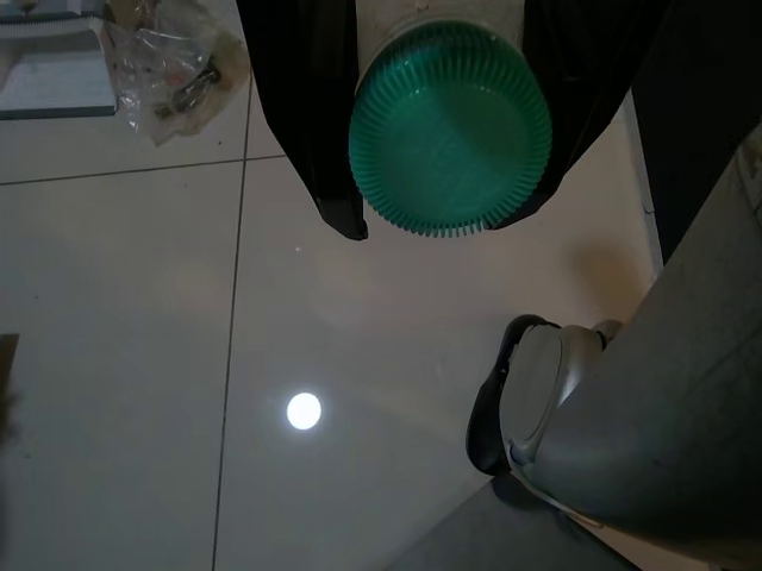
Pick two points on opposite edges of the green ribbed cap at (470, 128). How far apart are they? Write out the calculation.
Actual size: about 2.8 cm
Opposite edges: (349, 128), (551, 128)
Apparent size = 551 - 349 = 202 px
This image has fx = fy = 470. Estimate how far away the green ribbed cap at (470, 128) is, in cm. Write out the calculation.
Distance = focal length * actual size / apparent size = 470 * 2.8 / 202 = 6.5 cm
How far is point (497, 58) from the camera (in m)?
0.06
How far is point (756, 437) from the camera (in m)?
0.11
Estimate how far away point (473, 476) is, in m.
0.52
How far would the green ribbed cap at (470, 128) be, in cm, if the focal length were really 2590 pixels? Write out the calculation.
Distance = focal length * actual size / apparent size = 2590 * 2.8 / 202 = 35.9 cm
